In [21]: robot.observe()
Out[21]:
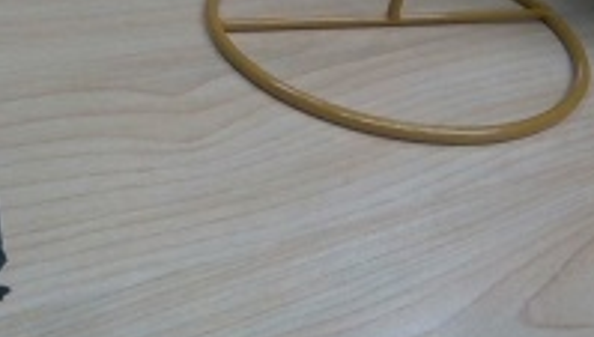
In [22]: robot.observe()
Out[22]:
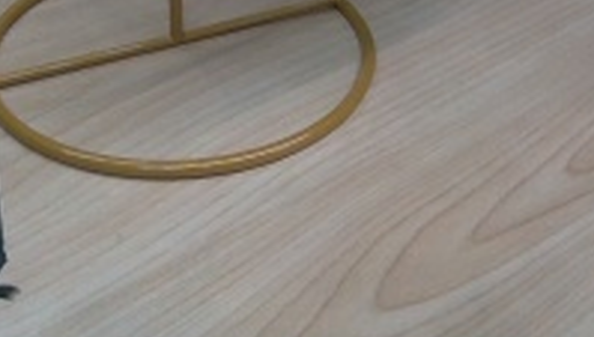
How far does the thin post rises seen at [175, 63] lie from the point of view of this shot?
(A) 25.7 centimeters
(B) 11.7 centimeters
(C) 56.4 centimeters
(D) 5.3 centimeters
A
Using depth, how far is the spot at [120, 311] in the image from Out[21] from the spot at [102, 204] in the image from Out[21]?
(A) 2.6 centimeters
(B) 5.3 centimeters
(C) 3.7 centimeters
C
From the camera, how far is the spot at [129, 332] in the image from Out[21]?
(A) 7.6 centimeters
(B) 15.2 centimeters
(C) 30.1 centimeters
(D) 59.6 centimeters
B
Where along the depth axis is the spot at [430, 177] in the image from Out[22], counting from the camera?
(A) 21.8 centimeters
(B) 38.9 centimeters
A
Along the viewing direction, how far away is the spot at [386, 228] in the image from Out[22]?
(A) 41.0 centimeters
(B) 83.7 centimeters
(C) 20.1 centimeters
C
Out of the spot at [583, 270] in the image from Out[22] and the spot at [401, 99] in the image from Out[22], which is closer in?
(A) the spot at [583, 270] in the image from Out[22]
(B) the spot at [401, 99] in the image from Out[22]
A
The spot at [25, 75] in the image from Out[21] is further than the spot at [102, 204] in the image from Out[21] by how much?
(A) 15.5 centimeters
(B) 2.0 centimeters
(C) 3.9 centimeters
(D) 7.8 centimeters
C
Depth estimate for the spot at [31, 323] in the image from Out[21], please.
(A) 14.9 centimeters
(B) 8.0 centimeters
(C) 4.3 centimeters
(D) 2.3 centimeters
A
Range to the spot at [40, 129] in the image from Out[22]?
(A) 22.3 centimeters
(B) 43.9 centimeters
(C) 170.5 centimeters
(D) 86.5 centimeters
A
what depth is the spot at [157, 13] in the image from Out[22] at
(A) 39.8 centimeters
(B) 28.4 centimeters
B
